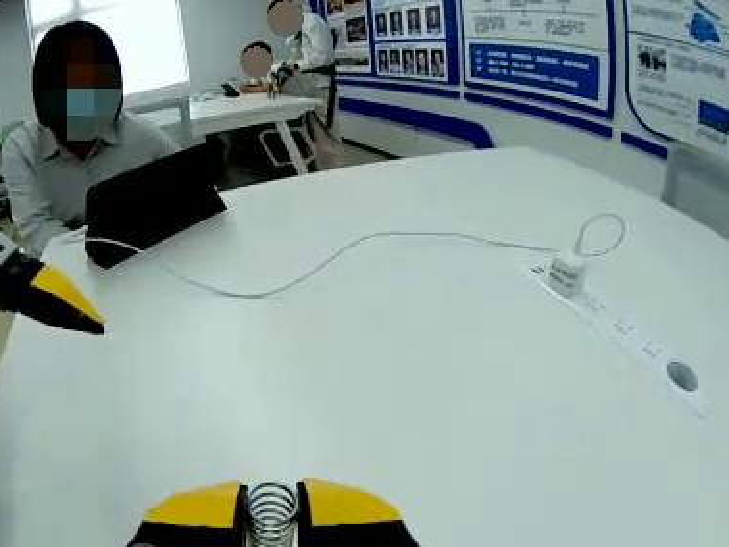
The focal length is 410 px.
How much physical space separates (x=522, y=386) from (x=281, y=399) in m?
0.19

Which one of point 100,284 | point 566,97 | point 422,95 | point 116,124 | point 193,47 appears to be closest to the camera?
point 100,284

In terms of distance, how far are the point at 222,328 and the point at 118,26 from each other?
176.92 inches

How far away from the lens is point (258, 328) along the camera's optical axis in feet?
1.16

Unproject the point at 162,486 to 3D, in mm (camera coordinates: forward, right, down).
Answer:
(206, -121, 135)

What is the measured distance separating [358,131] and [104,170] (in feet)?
11.74

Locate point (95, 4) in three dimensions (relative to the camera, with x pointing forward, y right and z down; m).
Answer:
(2.871, -2.597, -2.938)

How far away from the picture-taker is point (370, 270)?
1.458 ft

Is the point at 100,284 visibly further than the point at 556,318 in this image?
Yes

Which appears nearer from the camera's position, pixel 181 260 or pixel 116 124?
pixel 181 260

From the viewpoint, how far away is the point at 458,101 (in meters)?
2.71

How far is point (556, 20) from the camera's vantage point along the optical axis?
68.92 inches

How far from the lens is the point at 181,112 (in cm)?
121.5

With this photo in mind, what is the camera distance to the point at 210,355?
320 millimetres

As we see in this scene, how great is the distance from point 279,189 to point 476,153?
0.51m

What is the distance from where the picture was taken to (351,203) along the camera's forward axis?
63.1 centimetres

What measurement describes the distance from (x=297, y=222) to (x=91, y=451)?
1.342 ft

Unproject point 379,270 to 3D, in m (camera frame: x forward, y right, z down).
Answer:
(0.448, 0.017, -0.003)

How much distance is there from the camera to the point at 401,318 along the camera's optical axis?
1.215 ft

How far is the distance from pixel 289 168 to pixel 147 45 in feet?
8.77

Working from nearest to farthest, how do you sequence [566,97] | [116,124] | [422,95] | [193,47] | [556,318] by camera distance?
[556,318]
[116,124]
[566,97]
[422,95]
[193,47]

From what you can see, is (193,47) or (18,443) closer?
(18,443)

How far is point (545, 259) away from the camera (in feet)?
1.57
